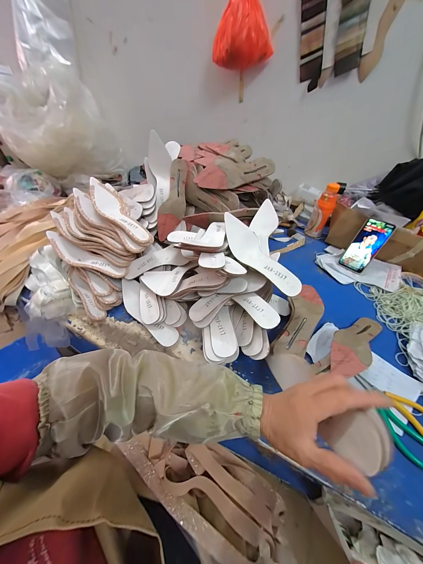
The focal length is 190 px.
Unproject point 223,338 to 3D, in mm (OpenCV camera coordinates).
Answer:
(25, 116, 390)

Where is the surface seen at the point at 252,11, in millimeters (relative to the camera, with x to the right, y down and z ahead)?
(126, -840, 588)

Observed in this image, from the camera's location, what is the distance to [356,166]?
0.76 m

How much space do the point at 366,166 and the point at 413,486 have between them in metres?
0.94

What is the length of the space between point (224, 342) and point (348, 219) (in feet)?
2.01

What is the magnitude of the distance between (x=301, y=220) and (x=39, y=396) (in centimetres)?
96.1

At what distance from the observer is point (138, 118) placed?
111.0cm

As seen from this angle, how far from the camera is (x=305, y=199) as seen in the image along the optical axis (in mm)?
863

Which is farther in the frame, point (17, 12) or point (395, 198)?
point (17, 12)

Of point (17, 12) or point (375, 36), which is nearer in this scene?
point (375, 36)

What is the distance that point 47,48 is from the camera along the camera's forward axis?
854 millimetres

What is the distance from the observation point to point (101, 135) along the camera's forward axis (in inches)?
35.94

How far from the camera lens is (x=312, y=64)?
65.0cm

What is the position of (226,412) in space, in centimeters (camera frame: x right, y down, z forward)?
(2.0, 16.8, 24.2)

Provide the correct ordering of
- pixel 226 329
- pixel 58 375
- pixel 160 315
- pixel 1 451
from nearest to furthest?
pixel 1 451 → pixel 58 375 → pixel 226 329 → pixel 160 315

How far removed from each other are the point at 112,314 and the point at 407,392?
0.70 meters

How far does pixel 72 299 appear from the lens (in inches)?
20.14

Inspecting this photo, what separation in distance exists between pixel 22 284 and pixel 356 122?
1.24 m

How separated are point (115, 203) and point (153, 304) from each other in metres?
0.30

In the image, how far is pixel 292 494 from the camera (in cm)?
78.9

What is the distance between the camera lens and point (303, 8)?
58.7 cm

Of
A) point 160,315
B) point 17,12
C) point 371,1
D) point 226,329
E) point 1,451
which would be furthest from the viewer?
point 17,12

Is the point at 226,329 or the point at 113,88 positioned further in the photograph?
the point at 113,88
